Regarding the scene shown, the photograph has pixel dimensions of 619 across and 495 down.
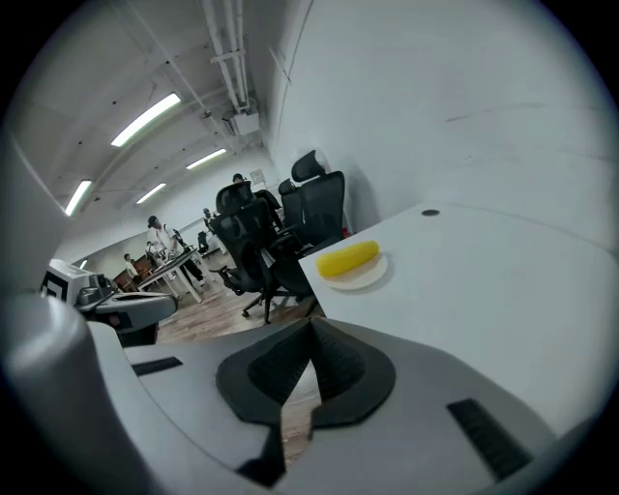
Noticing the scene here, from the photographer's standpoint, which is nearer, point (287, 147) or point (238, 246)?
point (238, 246)

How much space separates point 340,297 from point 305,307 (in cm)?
117.5

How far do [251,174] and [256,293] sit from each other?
4149mm

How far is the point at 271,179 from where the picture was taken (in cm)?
461.8

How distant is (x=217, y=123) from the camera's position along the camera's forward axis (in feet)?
7.674

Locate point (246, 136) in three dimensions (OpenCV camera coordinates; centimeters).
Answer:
(-206.6, -341.5, 367.5)

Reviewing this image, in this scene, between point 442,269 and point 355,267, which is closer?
point 442,269

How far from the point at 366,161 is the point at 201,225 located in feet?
16.846

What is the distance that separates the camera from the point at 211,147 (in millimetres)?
3433

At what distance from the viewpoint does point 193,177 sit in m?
3.751

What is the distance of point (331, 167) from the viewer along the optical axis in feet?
4.167

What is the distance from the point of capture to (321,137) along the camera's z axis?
1.156 meters

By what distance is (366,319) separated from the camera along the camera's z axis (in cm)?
21.5

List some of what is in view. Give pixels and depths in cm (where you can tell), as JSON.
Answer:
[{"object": "white plate", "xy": [359, 275], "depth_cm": 31.1}, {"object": "yellow corn cob", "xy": [348, 259], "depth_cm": 32.5}, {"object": "white table", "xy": [502, 280]}]

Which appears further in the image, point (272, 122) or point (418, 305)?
point (272, 122)

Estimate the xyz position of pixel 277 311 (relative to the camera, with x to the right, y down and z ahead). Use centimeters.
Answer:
(-36.7, 67.3, 141.2)

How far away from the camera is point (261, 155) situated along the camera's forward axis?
4.389m

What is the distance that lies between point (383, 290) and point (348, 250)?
0.118 metres
